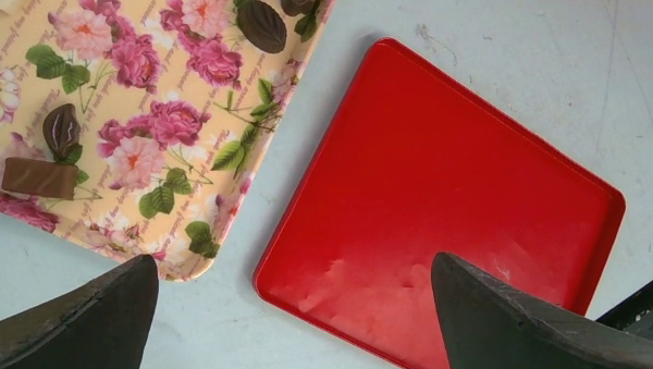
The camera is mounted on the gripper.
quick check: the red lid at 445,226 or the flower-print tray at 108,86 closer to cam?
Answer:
the flower-print tray
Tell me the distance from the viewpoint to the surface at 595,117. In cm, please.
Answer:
around 40.1cm
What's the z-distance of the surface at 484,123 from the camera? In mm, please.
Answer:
around 363mm
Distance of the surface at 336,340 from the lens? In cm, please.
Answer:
around 31.8cm
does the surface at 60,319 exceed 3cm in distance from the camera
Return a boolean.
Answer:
true
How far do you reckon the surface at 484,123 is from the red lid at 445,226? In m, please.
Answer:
around 0.085m
